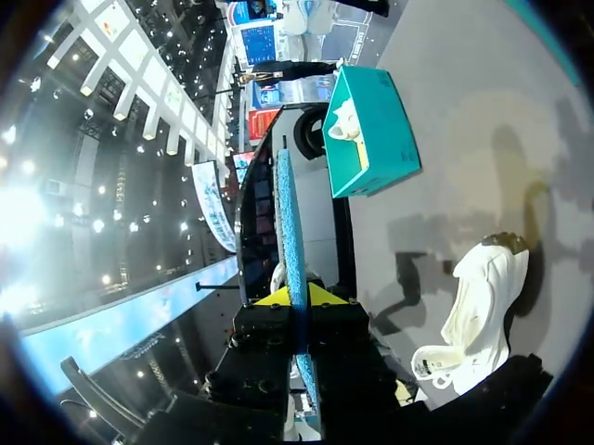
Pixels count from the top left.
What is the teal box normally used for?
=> Holding or storing things
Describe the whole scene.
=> A wide, sideways view shows a gripper over a grey surface in a large, brightly lit hall. A teal container with something white inside and a separate white item sit on the surface. Screens, a standing person and a dark ceiling with many lights are in the background.
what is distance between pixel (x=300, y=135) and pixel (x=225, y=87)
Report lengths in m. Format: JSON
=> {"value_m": 5.86}
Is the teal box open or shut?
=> The teal box is open.
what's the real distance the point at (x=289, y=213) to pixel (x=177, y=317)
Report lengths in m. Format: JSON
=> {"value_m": 6.81}
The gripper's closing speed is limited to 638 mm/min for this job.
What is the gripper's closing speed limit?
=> The closing speed limit is 638 mm/min.
